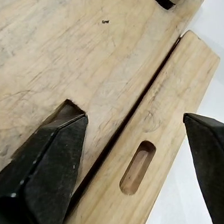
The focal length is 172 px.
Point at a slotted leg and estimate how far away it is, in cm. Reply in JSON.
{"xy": [153, 148], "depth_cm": 10.7}
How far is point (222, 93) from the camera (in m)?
0.160
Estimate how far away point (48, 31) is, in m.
0.104
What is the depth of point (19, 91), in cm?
8.9
